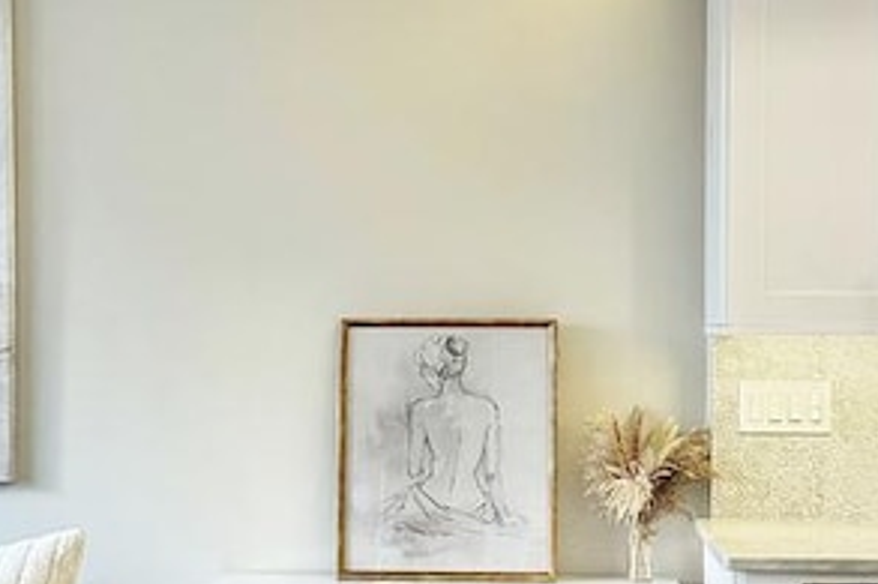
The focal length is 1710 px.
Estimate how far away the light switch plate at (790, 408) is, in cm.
434.8
